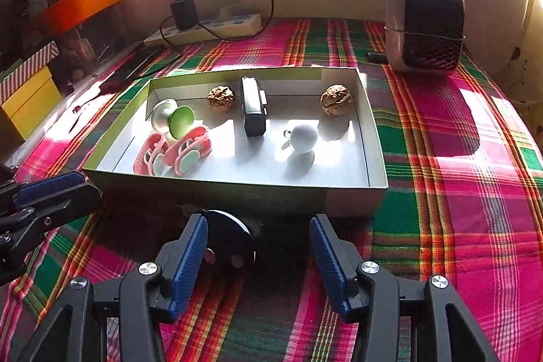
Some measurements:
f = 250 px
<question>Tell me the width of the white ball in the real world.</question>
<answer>0.8 inches.</answer>
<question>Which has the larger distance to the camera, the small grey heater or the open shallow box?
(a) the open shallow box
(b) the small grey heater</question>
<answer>(b) the small grey heater</answer>
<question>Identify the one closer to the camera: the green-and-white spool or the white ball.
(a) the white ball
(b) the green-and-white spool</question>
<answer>(a) the white ball</answer>
